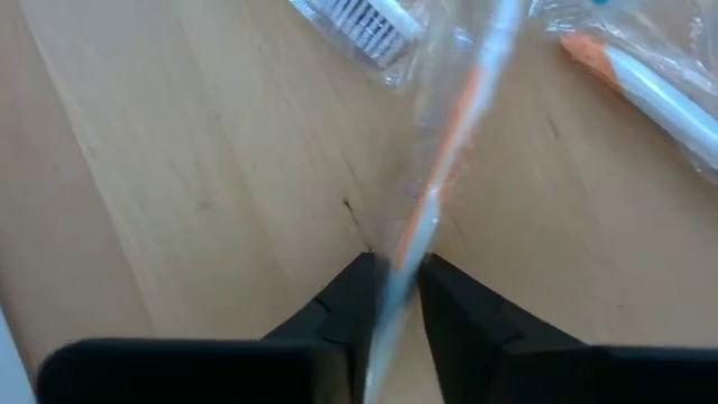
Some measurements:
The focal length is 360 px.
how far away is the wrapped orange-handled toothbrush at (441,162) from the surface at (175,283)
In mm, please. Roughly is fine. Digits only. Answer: 87
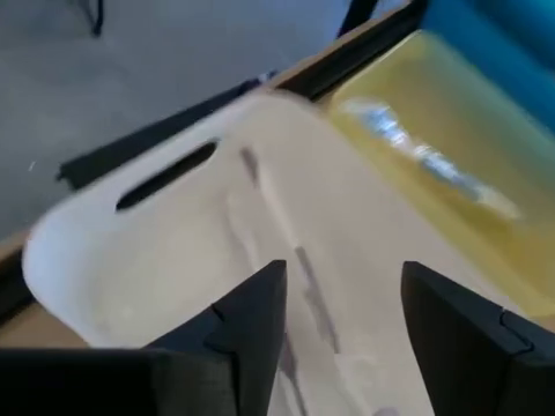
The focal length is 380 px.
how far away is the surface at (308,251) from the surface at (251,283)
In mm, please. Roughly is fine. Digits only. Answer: 149
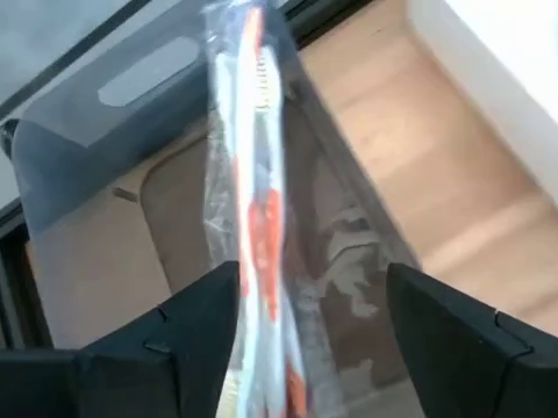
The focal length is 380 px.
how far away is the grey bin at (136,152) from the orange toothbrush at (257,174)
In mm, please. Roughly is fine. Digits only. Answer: 118
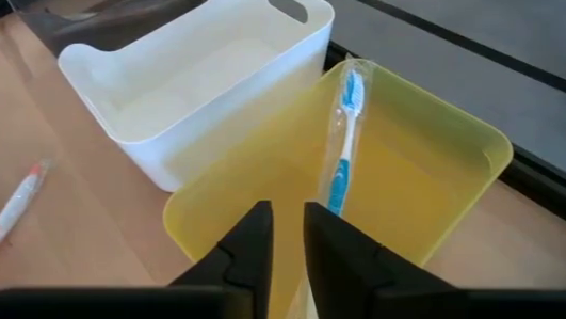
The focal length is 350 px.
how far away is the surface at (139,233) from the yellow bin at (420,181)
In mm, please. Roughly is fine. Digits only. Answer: 222
